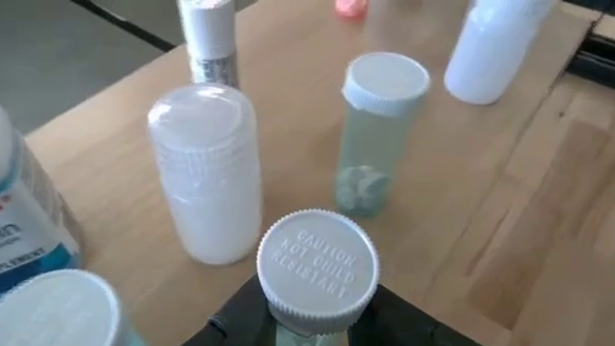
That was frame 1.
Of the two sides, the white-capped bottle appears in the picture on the right.
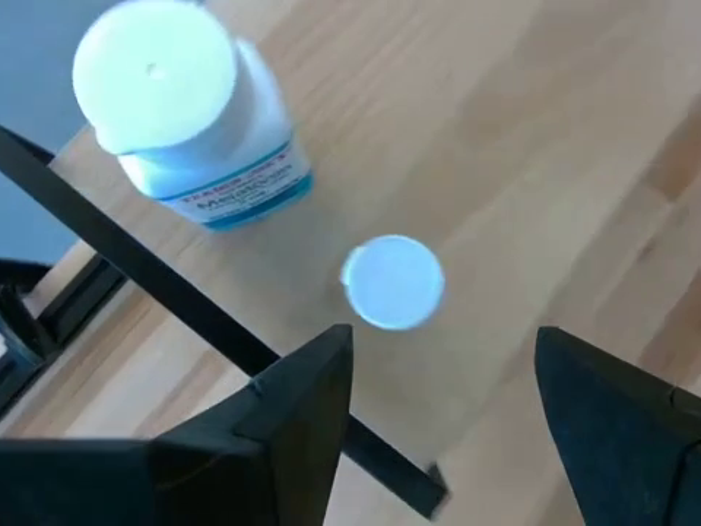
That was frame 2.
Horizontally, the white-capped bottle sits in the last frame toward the left.
